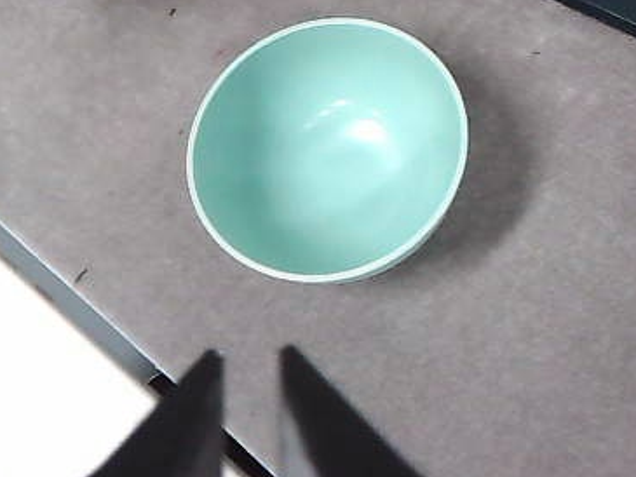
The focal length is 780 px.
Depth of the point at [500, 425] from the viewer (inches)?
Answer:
~13.1 in
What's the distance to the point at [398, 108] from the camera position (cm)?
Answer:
~37.2 cm
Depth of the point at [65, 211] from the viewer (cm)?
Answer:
~41.0 cm
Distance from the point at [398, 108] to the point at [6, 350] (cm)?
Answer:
~23.1 cm
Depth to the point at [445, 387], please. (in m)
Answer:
~0.341 m
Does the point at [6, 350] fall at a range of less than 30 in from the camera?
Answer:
yep
